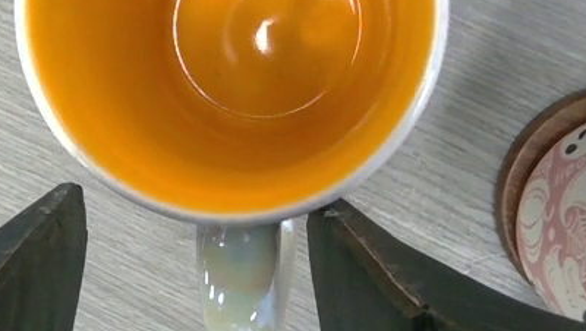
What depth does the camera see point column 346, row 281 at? ~114 mm.
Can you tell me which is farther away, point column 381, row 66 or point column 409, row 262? Point column 381, row 66.
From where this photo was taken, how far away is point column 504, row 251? ~265 mm.
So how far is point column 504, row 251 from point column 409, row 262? ~176 mm.
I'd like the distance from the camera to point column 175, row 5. ~158 mm.
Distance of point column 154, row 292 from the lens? ~271 mm.
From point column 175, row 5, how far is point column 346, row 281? ~85 mm.
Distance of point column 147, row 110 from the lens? ~148 mm.
